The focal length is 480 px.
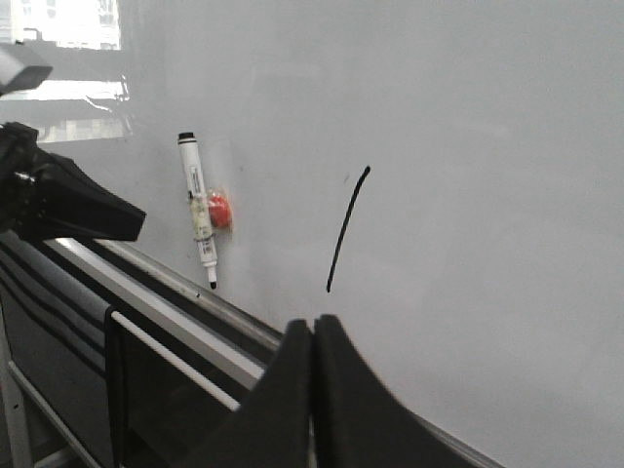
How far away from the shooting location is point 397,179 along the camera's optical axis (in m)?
0.30

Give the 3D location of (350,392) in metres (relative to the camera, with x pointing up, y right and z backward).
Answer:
(-0.028, 0.006, -0.079)

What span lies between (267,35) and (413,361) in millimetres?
248

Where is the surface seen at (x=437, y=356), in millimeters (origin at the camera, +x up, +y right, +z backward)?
(-83, 76, -301)

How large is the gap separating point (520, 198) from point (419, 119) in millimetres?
72

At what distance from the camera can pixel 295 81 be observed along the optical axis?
334 mm

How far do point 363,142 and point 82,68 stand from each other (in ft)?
1.26

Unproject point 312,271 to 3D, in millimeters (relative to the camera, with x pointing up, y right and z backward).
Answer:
(-36, -3, -358)

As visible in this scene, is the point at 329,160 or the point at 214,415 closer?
the point at 329,160

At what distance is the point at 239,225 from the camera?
1.324 ft

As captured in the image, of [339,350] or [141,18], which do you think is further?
[141,18]

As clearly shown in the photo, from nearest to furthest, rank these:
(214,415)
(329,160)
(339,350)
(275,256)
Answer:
(339,350), (329,160), (275,256), (214,415)

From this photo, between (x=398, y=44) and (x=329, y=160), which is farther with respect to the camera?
(x=329, y=160)

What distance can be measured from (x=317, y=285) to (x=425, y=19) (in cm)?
19.2

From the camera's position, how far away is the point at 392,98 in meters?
0.29

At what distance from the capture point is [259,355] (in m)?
0.42

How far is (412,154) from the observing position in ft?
0.94

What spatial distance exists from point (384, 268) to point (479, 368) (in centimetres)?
8.2

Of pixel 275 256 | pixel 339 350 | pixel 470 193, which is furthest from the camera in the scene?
pixel 275 256

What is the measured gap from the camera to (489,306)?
0.27 meters

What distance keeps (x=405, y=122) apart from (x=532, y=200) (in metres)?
0.09

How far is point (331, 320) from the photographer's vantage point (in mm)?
110

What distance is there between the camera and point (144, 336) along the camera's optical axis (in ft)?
1.84
